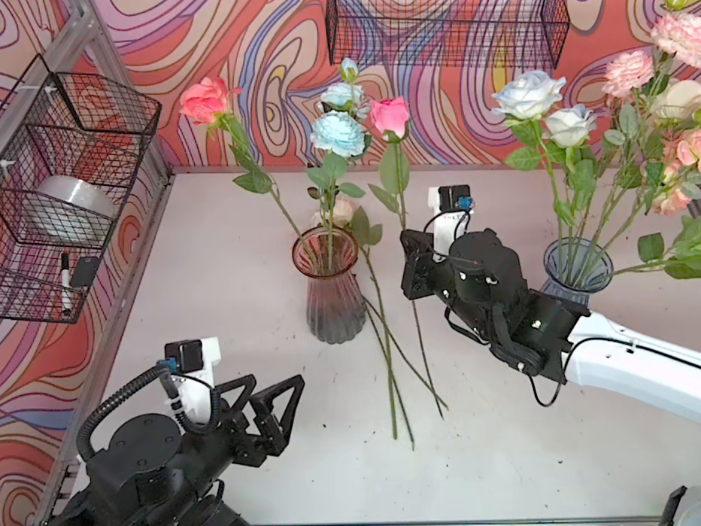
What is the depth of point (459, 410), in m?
0.891
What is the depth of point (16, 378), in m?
0.804
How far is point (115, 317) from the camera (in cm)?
104.7
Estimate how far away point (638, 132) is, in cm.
74.5
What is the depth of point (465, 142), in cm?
124.3
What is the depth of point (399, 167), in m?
0.749
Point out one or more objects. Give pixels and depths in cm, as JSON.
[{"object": "pink carnation stem", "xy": [640, 76], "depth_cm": 69.9}, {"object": "red pink rose stem", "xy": [204, 101], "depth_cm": 73.5}, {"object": "blue white rose stem", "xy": [566, 130], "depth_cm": 74.4}]
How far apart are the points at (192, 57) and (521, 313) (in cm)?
81.2
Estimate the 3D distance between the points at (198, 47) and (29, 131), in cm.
37.0
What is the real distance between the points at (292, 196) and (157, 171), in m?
0.579
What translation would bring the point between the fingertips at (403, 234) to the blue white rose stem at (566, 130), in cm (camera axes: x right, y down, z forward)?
22.0, -14.1, -2.3
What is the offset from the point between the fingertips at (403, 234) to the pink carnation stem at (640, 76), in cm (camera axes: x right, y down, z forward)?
30.0, -20.2, -6.8
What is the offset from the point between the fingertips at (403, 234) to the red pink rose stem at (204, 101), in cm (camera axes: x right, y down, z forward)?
-26.5, -17.8, -3.2
